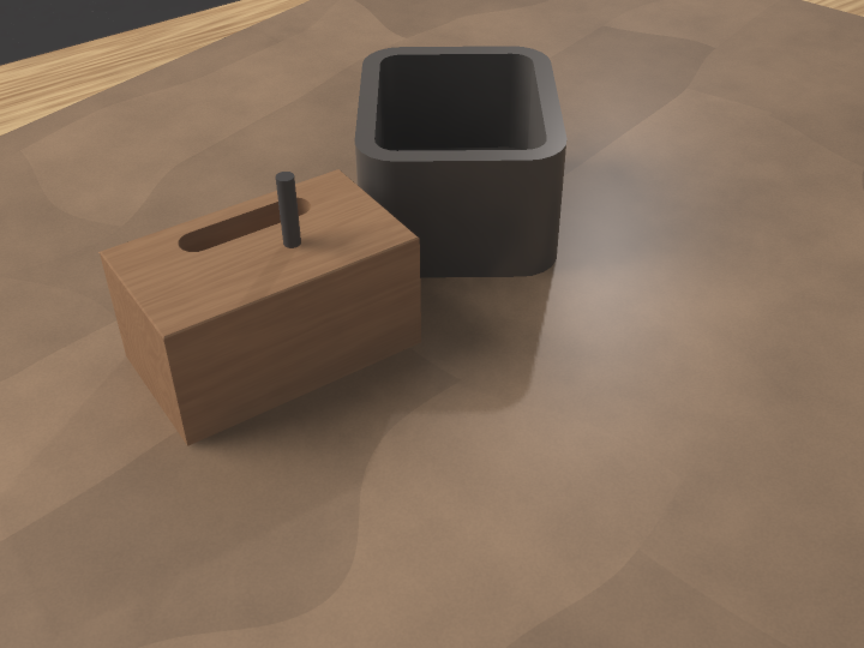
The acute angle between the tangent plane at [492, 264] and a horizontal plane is 90°.
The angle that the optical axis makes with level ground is 40°.
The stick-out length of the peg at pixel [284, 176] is 24 mm.
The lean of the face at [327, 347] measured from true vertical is 0°.
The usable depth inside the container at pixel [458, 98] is 42 mm.
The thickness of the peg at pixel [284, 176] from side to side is 6 mm.
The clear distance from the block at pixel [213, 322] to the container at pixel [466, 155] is 7 mm.
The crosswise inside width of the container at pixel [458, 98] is 59 mm.
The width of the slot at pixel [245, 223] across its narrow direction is 11 mm.
